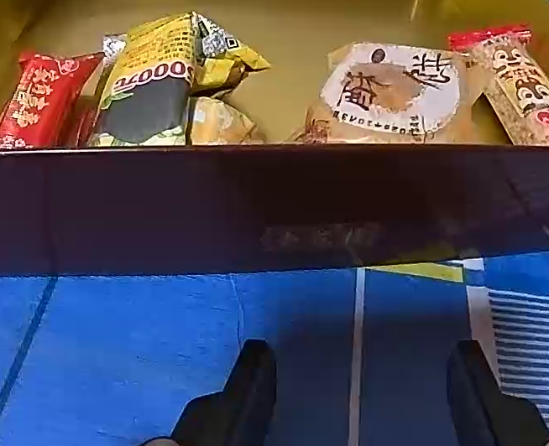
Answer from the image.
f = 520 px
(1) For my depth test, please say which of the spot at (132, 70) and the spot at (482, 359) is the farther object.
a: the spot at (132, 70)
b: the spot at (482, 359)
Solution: a
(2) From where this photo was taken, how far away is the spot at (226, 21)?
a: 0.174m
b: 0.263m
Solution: b
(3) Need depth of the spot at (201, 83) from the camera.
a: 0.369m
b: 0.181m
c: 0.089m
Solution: b
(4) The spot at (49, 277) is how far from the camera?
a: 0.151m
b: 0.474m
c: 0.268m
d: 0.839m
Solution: a
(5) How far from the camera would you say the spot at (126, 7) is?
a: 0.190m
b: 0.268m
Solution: b
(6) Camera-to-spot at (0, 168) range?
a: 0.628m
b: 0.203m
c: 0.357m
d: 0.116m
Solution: d
